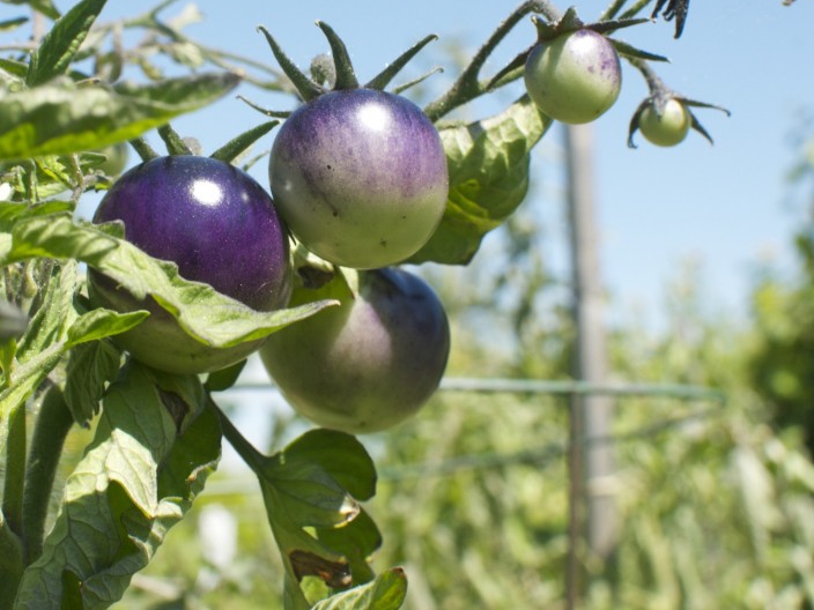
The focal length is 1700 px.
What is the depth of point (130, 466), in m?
0.358
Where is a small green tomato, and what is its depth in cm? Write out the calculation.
Pixel: (574, 76)
Edge pixels: (526, 89), (620, 64)
Span in the image = √((620 - 526)² + (89 - 64)²) = 97 px
Real span ≈ 2.2 cm
Distance = focal length × real span / span in the image = 1700 × 2.2 / 97 = 38.6 cm
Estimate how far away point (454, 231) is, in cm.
43.1
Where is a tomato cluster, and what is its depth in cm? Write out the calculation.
Pixel: (333, 214)
Edge pixels: (106, 196), (433, 292)
Span in the image = √((433 - 106)² + (292 - 196)²) = 341 px
Real span ≈ 7.6 cm
Distance = focal length × real span / span in the image = 1700 × 7.6 / 341 = 37.9 cm
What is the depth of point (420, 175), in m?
0.376
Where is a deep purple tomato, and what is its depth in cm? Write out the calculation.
Pixel: (200, 250)
Edge pixels: (192, 372), (198, 157)
Span in the image = √((198 - 192)² + (372 - 157)²) = 215 px
Real span ≈ 4.7 cm
Distance = focal length × real span / span in the image = 1700 × 4.7 / 215 = 37.2 cm
